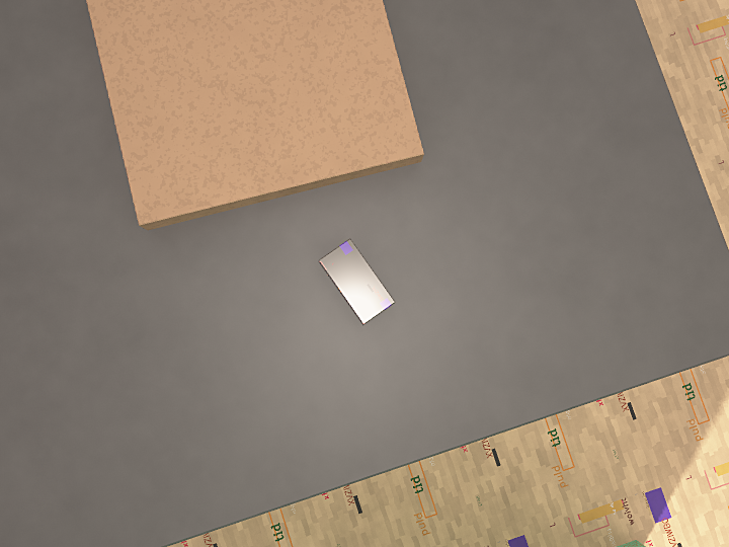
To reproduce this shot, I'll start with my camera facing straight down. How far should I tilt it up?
5 deg
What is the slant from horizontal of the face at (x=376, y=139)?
0 deg
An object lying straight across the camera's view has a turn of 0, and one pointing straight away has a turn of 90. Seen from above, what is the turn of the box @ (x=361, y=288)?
55 deg
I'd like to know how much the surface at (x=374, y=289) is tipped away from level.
0 deg
